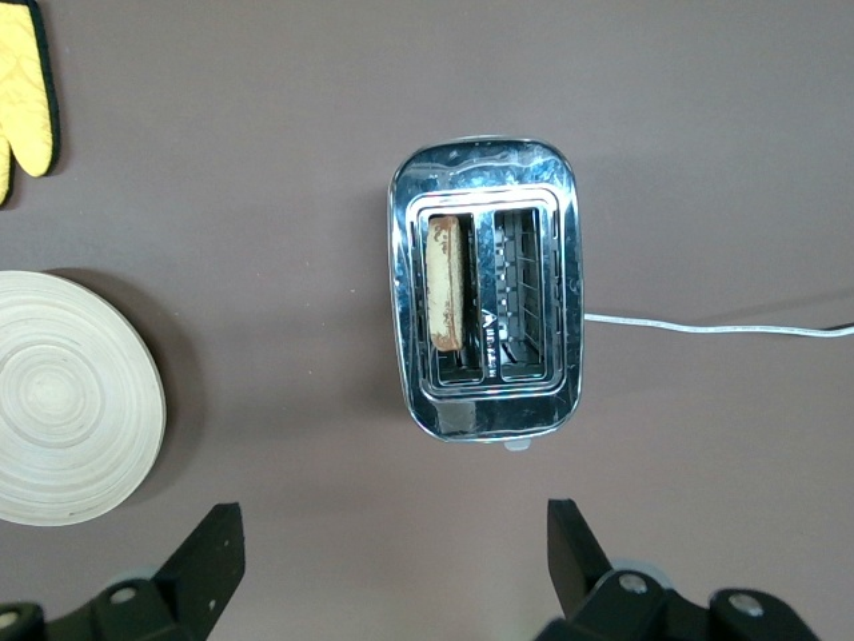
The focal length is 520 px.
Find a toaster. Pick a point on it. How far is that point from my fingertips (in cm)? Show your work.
Where the fingertips would meet: at (396, 510), depth ≈ 16.4 cm
Toaster: at (483, 321), depth ≈ 41.9 cm
Forward = object depth - fingertip depth = 41.9 - 16.4 = 25.5 cm
Right of the fingertips ≈ 5.4 cm
Down from the fingertips ≈ -6.1 cm
Straight-line distance = √(forward² + right² + down²) = √(25.5² + 5.4² + (-6.1)²) = 26.8 cm
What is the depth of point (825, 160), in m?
0.569
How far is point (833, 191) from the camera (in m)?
0.574
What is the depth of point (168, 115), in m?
0.570
